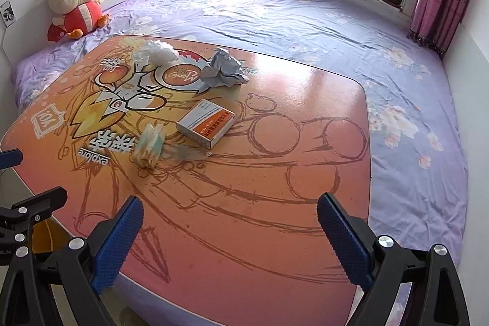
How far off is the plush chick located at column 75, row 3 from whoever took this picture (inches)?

32.7 in

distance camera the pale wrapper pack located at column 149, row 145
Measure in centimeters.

22.0 cm

